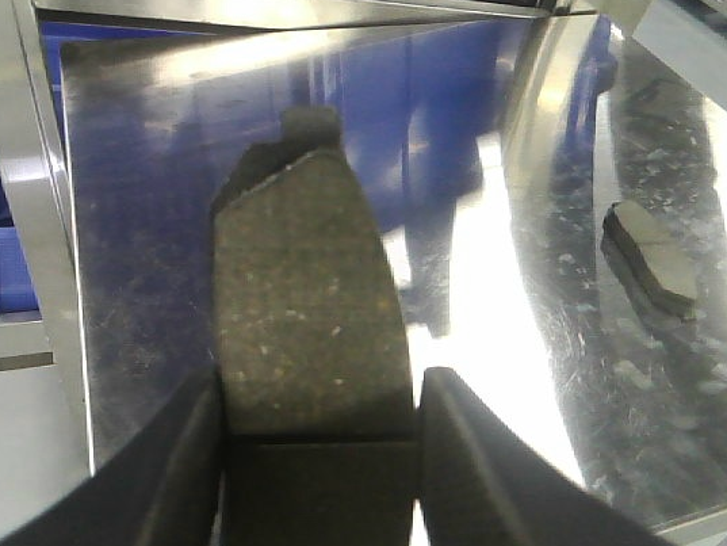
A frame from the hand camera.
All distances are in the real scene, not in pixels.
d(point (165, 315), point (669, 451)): 30.0cm
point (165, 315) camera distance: 40.2cm
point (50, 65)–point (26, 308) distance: 52.4cm
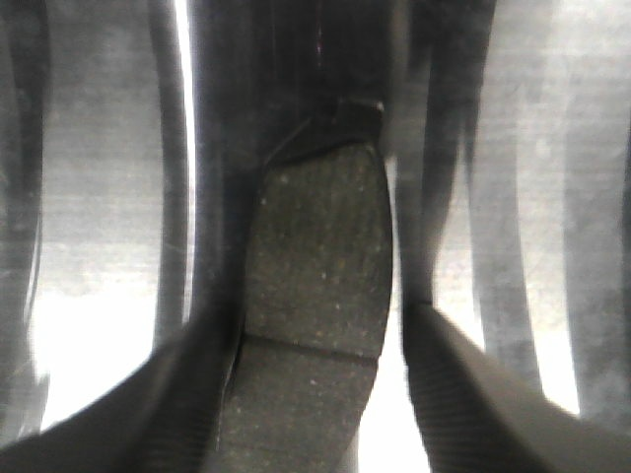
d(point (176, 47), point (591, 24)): 9.2cm
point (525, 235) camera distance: 12.6cm
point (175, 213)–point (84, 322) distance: 4.5cm
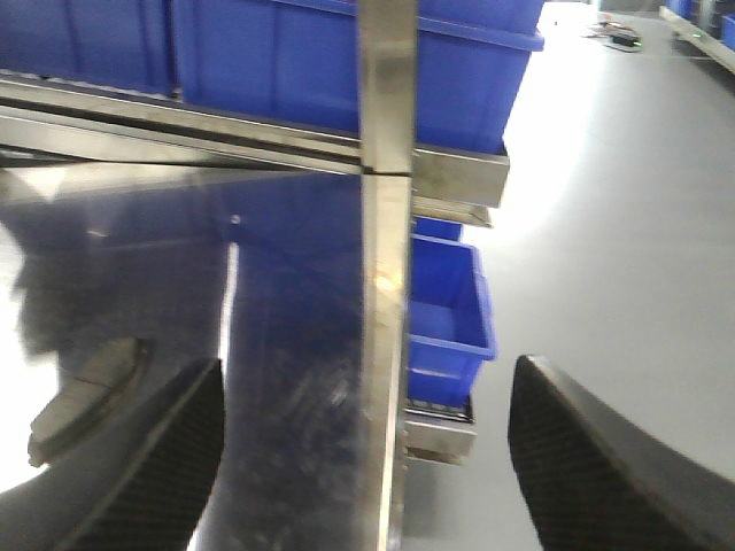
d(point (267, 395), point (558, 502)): 34.4cm
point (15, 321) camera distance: 47.9cm
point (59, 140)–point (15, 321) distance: 32.8cm
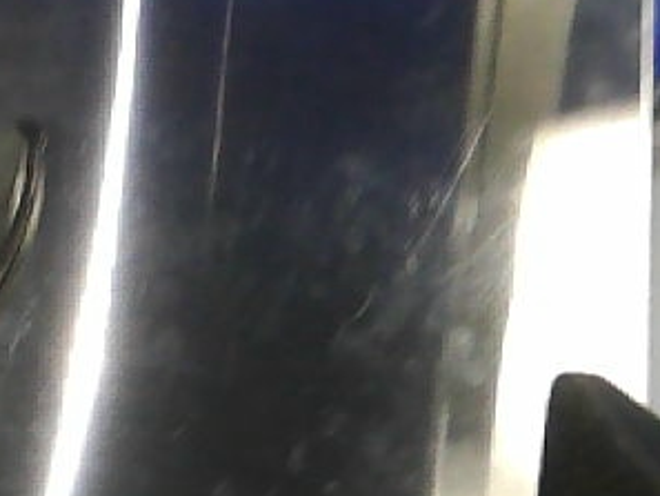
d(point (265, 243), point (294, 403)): 5.5cm
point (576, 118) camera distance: 37.1cm
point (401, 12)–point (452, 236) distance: 9.3cm
